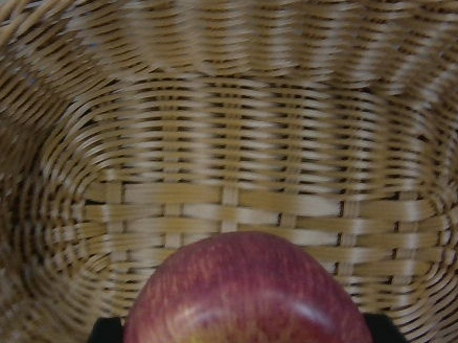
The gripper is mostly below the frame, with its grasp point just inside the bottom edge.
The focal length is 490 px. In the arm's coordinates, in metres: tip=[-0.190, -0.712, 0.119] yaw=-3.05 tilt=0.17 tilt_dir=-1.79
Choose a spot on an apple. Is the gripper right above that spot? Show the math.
Apple: at (239, 324)
Spot straight below the gripper: (239, 335)
Gap right in the picture: about -0.003 m
Gap up in the picture: about 0.012 m
Picture right, in the arm's axes = (cos(yaw), sin(yaw)) = (cos(-3.05), sin(-3.05)) = (-0.996, -0.091)
Picture up, in the arm's axes = (-sin(yaw), cos(yaw)) = (0.091, -0.996)
Move = gap right * picture right + gap up * picture up = -0.003 * (-0.996, -0.091) + 0.012 * (0.091, -0.996) = (0.004, -0.012) m
New position = tip + move = (-0.190, -0.712) + (0.004, -0.012) = (-0.186, -0.724) m
Distance to move = sqrt(0.004^2 + (-0.012)^2) = 0.013 m
Lined up (within 0.02 m)? 0.013 < 0.02, so yes
